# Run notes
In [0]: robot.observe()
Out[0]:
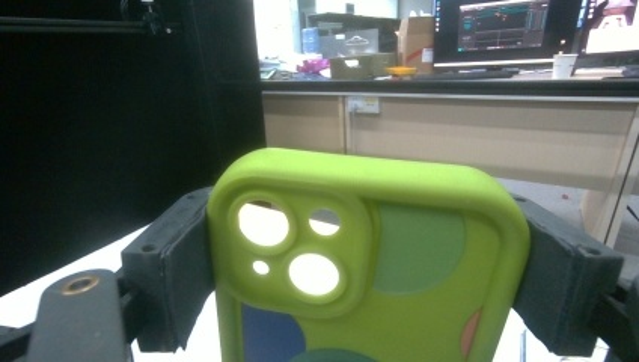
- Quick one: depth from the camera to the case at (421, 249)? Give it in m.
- 0.080 m.
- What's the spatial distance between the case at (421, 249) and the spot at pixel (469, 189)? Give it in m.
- 0.018 m.
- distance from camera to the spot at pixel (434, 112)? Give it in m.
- 1.505 m.
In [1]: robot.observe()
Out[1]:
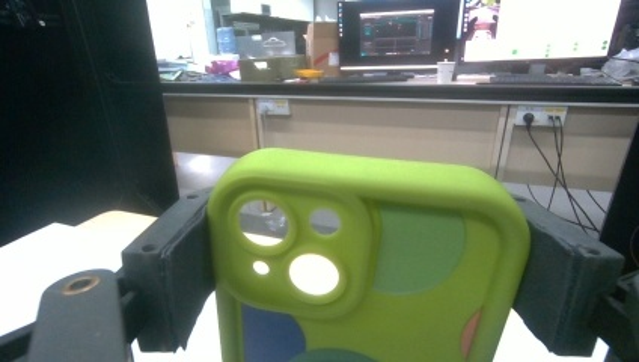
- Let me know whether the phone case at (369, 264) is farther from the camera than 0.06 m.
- Yes.
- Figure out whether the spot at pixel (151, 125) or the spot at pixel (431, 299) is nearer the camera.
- The spot at pixel (431, 299).
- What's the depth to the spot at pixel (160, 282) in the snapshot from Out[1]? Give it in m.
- 0.066 m.
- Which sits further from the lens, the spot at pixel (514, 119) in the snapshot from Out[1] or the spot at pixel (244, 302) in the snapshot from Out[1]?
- The spot at pixel (514, 119) in the snapshot from Out[1].
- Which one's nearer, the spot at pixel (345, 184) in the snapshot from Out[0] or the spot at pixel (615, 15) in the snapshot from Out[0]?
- The spot at pixel (345, 184) in the snapshot from Out[0].
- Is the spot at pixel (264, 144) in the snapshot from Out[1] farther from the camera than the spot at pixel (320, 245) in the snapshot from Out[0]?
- Yes.
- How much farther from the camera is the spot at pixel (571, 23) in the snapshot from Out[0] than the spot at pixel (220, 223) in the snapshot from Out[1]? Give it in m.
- 1.354 m.
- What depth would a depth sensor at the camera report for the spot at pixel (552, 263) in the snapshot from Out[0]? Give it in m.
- 0.072 m.
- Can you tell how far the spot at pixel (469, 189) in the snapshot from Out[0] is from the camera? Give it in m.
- 0.073 m.
